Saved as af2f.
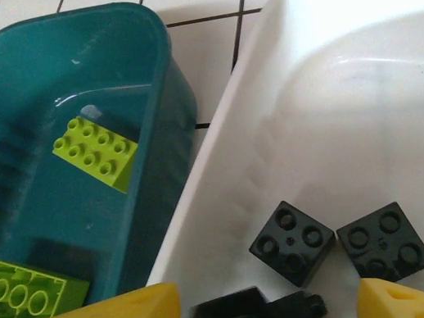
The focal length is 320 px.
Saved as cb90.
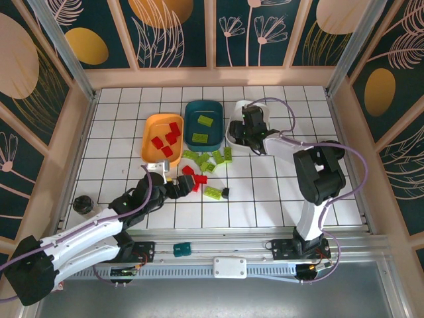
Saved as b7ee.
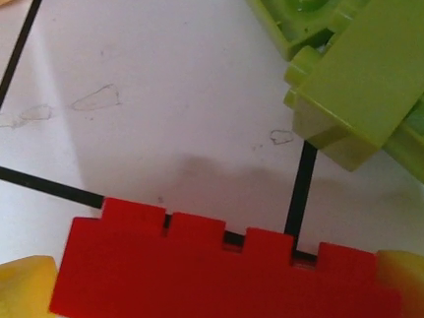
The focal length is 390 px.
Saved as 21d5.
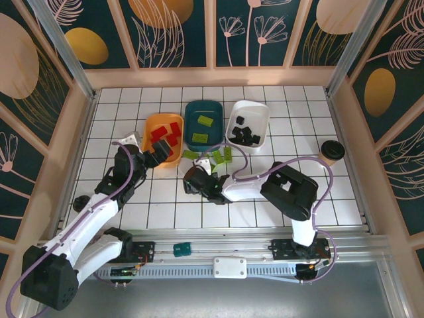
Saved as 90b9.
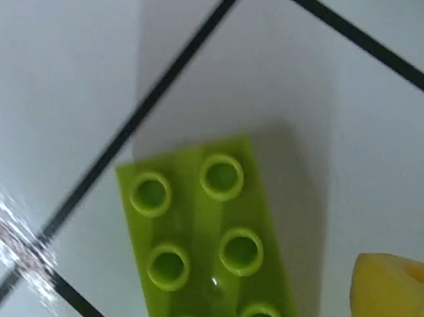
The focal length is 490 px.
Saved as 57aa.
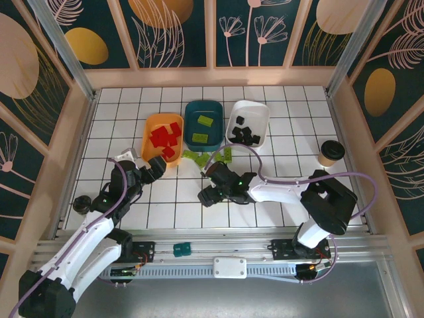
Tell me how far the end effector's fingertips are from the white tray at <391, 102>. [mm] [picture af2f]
147mm

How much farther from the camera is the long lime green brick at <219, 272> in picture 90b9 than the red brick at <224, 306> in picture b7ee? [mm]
36mm

